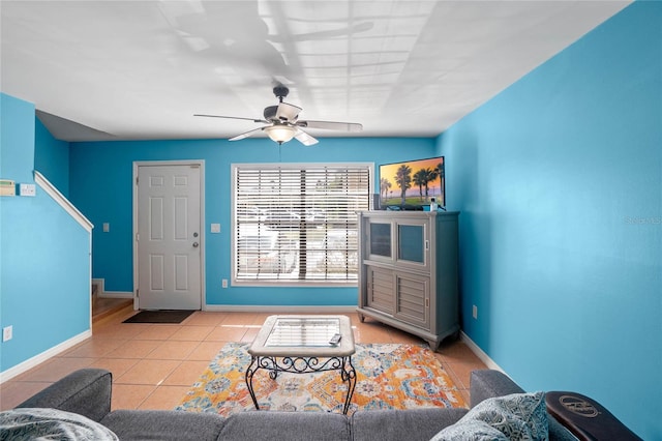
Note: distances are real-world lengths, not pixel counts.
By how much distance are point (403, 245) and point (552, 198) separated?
5.03 feet

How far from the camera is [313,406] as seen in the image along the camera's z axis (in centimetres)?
212

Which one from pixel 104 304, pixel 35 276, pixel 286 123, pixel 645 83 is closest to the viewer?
pixel 645 83

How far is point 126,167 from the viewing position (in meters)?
4.31

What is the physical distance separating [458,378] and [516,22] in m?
2.56

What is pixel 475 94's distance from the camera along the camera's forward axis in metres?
2.61

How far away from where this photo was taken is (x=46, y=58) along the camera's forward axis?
6.55 ft

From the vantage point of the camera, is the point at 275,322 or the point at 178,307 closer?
the point at 275,322

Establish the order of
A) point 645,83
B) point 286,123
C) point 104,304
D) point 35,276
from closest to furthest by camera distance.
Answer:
point 645,83, point 286,123, point 35,276, point 104,304

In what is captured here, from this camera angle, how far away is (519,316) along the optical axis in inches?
91.3

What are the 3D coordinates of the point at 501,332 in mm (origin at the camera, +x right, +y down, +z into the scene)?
(1450, 957, 2566)

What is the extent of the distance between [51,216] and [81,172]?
180 centimetres

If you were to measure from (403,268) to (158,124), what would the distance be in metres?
3.24

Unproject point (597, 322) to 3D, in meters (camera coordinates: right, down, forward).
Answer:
(1.43, 0.55, 1.62)

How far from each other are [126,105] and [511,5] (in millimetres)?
3142

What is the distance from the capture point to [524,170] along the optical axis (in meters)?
2.25

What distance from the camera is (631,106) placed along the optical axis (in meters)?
1.43

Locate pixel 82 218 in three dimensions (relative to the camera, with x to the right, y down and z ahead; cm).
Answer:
(-269, -2, 326)

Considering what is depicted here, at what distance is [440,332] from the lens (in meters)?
3.01

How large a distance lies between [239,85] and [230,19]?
84cm

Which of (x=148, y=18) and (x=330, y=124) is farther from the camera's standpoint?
(x=330, y=124)

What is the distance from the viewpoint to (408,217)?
126 inches

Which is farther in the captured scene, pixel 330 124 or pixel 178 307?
pixel 178 307
